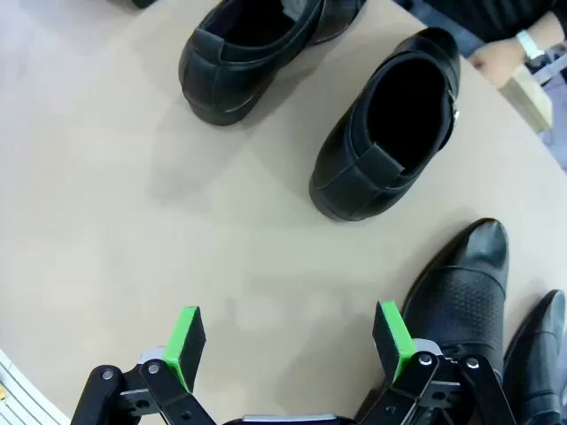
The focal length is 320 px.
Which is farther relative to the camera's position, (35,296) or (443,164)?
(443,164)

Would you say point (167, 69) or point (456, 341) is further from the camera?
point (167, 69)

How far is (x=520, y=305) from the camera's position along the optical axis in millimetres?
293

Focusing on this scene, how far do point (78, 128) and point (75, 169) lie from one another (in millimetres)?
41

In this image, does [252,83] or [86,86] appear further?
[86,86]

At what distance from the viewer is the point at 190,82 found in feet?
0.69

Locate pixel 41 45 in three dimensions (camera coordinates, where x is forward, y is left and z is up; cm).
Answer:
(25.7, 28.2, 20.3)

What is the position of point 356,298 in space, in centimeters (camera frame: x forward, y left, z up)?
(26.8, -6.4, -6.9)

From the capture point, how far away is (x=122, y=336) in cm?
23.4

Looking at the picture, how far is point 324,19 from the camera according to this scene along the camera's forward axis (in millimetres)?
241

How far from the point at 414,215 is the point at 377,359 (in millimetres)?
138

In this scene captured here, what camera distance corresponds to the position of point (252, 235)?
26.3cm

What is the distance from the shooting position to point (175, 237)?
0.25m

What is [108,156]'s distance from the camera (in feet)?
0.83

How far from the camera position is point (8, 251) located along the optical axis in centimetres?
22.5

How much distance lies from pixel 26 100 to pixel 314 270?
34.6cm

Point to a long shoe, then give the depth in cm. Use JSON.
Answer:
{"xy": [465, 291], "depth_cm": 23.9}

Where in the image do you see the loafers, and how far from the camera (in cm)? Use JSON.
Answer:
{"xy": [247, 52], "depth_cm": 18.7}

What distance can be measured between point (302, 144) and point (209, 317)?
0.553 feet
